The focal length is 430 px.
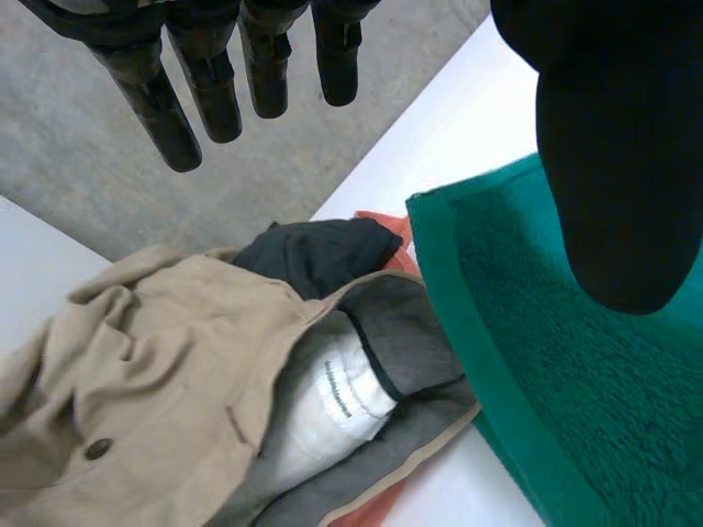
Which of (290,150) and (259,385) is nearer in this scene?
(259,385)

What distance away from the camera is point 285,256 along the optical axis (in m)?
0.322

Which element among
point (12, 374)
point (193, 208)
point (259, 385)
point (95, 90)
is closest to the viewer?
point (259, 385)

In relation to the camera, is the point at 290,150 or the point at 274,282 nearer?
the point at 274,282

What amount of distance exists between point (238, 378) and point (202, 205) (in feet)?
1.341

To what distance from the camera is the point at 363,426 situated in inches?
7.67

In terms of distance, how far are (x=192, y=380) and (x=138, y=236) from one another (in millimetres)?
397

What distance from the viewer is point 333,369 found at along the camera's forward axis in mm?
212

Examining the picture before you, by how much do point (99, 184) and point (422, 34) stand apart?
0.469 meters

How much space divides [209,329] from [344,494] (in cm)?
14.0

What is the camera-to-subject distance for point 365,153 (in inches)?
24.13

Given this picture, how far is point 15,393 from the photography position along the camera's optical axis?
0.893ft

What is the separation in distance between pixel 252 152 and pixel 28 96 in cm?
26.4

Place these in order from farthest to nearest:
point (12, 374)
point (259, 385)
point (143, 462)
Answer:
point (12, 374) → point (143, 462) → point (259, 385)

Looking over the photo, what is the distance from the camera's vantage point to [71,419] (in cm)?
27.6

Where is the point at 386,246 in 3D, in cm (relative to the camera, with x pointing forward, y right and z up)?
(33.3, 2.6, 1.6)

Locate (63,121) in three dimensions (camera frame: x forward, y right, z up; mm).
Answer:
(523, -355, 179)

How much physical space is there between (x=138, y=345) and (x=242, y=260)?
4.48 inches

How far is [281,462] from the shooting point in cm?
21.1

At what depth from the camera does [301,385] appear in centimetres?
21.6

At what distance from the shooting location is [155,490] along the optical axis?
0.219 meters

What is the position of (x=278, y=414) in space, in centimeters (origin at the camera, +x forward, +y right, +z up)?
(21.4, -3.7, -7.3)

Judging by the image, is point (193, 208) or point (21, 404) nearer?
point (21, 404)
